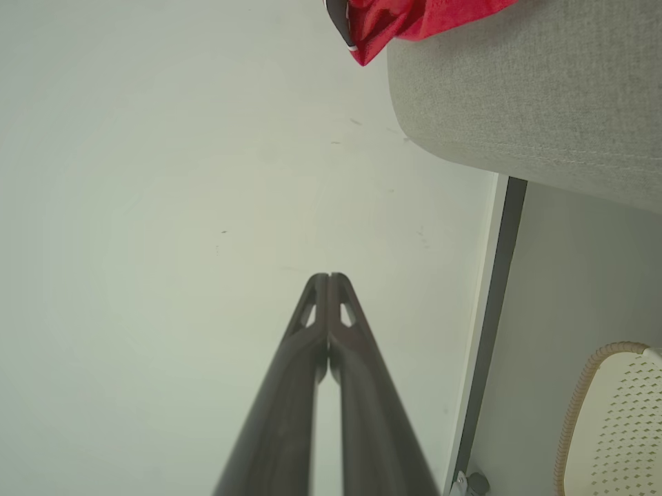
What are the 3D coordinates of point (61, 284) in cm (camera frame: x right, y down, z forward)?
(-52.1, 7.0, 64.4)

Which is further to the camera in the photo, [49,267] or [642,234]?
[49,267]

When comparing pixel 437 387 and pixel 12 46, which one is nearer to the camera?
pixel 12 46

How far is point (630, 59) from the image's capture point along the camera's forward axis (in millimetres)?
125

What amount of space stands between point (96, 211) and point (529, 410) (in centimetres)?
96.8

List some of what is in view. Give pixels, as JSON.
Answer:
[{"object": "clothing", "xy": [410, 20]}]

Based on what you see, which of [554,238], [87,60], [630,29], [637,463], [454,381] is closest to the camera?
[630,29]

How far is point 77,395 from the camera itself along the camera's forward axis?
28.71 inches

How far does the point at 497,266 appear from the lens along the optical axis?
0.706m

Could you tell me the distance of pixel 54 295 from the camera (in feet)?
2.137

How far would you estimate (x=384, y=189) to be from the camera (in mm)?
615

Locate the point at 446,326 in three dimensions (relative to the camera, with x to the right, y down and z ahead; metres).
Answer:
(0.271, 0.185, 0.777)

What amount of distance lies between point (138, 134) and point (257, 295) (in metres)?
0.361

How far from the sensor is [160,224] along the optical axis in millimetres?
614

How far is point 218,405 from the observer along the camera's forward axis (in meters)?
0.780

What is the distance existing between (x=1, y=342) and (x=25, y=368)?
75mm

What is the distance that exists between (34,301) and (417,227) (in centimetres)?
76.6

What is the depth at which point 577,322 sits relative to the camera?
571mm
